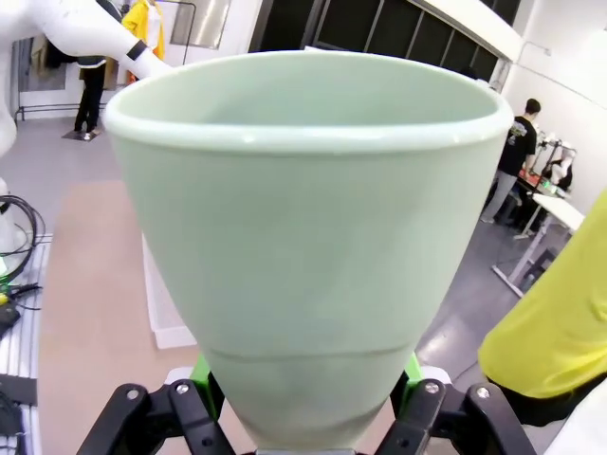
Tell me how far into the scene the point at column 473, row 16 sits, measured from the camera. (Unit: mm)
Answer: 4003 mm
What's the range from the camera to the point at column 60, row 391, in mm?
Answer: 403 mm
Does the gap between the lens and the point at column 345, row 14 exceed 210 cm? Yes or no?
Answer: yes
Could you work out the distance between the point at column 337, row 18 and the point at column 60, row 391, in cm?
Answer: 474.3 cm
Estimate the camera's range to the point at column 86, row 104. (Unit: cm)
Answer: 275.8 cm
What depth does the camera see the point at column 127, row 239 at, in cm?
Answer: 73.5 cm
